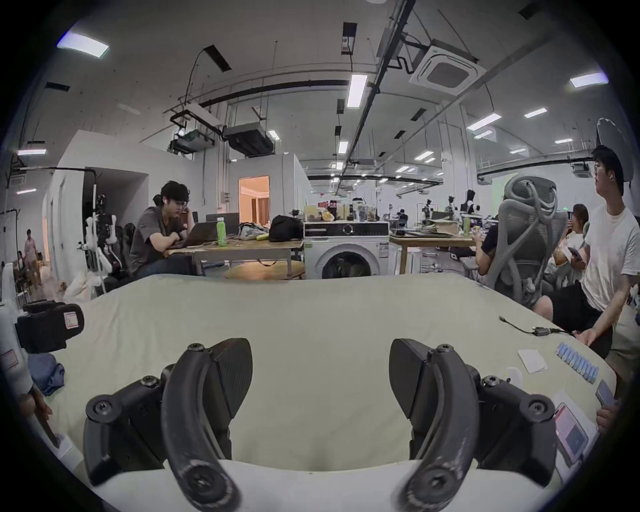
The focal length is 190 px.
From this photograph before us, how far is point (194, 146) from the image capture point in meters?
4.223

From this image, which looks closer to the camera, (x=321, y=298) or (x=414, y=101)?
(x=321, y=298)

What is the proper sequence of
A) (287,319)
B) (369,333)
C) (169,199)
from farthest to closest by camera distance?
(169,199) → (287,319) → (369,333)

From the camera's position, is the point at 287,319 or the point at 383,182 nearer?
the point at 287,319

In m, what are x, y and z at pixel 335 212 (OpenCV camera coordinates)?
(0.132, -0.368, 1.547)

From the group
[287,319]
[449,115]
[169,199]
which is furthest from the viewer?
[449,115]

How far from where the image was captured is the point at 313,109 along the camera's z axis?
218.86 inches

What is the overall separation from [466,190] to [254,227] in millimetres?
6483

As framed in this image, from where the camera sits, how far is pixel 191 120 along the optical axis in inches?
138.98

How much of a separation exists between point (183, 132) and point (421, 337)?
6.236 meters

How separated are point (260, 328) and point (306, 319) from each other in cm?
14.2

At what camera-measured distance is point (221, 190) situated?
17.724 feet

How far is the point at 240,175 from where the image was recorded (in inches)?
221.76

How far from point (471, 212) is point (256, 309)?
13.629 ft

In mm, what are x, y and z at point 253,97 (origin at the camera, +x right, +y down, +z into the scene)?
(-2122, -5048, 4384)

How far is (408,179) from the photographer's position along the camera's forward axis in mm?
7018

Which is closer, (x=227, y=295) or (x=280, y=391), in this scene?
(x=280, y=391)

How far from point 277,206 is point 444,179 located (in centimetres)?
575.9

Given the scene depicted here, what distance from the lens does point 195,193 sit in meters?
4.880

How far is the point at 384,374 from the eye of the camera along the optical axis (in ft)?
1.047

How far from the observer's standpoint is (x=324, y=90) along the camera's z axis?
447.0cm

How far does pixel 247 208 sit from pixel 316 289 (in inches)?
245.13

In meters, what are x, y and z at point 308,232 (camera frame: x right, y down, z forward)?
(-0.073, -0.159, 1.241)
